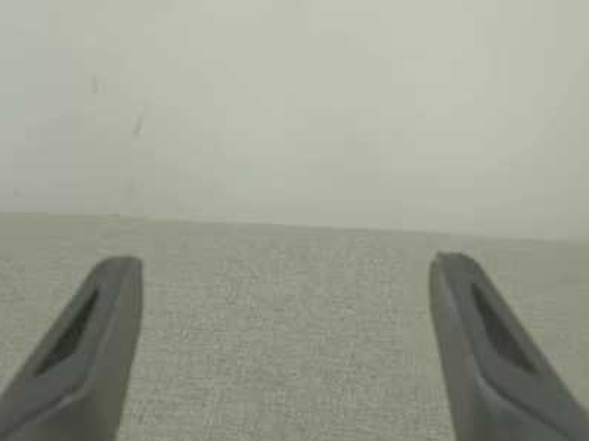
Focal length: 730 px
When you look at this photo, can you tell me which of the two, the spot at pixel x=291, y=266 or the spot at pixel x=53, y=74, is positioned farther away from the camera that took it? Answer: spot at pixel x=53, y=74
Distance of the spot at pixel x=173, y=252 relative to the spot at pixel x=53, y=74? [cm] Just the number. Answer: 25.8
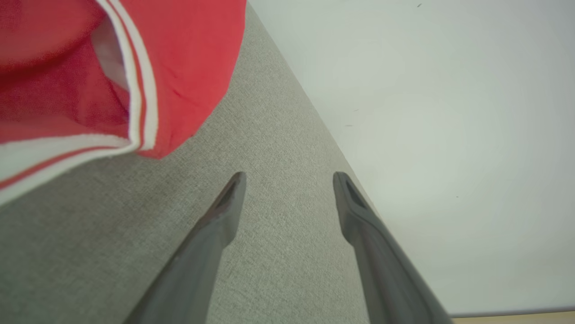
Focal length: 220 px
When you look at this photo, can you tell me which of the two, the spot at pixel x=315, y=93 or the spot at pixel x=215, y=213, is positioned farther away from the camera that took it? Answer: spot at pixel x=315, y=93
Distance of the spot at pixel x=215, y=213 relative to the spot at pixel x=315, y=93? [cm] Just the number. Answer: 53.2
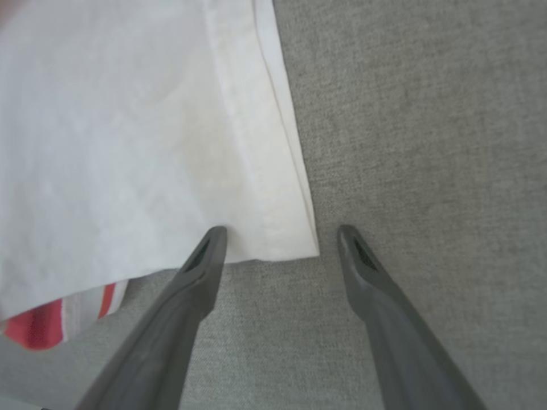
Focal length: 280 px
When you look at this photo, can you tell me which of the two, the spot at pixel x=454, y=311 or the spot at pixel x=127, y=209, is positioned farther away from the camera that took it? Answer: spot at pixel x=127, y=209
Distance of the spot at pixel x=207, y=94 relative to the spot at pixel x=120, y=323? [cm] Just the number. Answer: 10.6
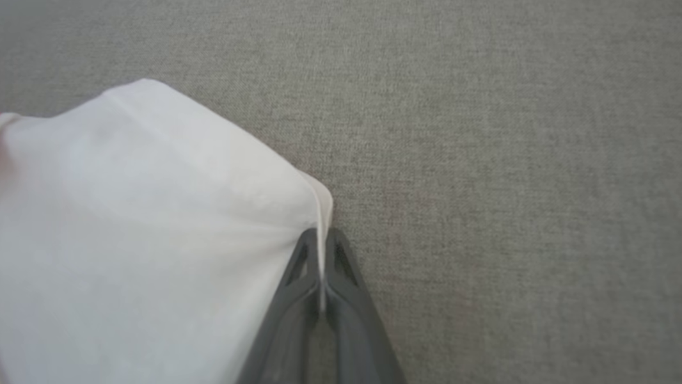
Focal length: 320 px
When you look at this photo, can you tell me which of the two, the spot at pixel x=134, y=82 or the spot at pixel x=336, y=105, is positioned farther away from the camera that took it? Answer: spot at pixel x=134, y=82
Distance of the spot at pixel x=80, y=9 relative to the spot at pixel x=343, y=369? [cm] Just the number. Answer: 26.8
